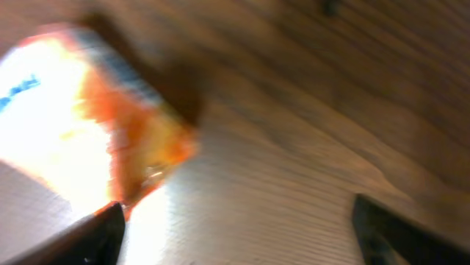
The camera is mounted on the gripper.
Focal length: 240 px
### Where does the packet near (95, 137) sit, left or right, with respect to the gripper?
left

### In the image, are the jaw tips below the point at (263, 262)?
no

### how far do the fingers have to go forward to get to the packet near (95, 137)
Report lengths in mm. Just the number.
10

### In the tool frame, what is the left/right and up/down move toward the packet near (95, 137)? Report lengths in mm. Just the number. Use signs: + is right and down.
(-53, -31)

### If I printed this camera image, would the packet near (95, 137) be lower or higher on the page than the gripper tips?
higher

